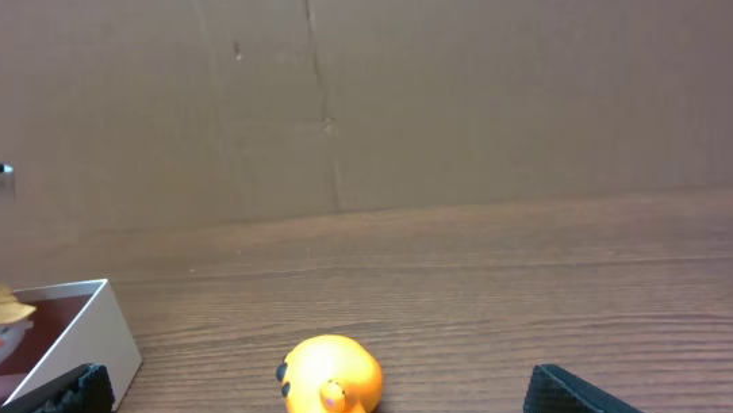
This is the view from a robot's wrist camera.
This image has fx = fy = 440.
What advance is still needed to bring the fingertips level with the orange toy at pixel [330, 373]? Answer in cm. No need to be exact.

14 centimeters.

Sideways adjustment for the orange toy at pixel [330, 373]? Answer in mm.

11 millimeters right.

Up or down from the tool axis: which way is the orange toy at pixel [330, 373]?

Down.

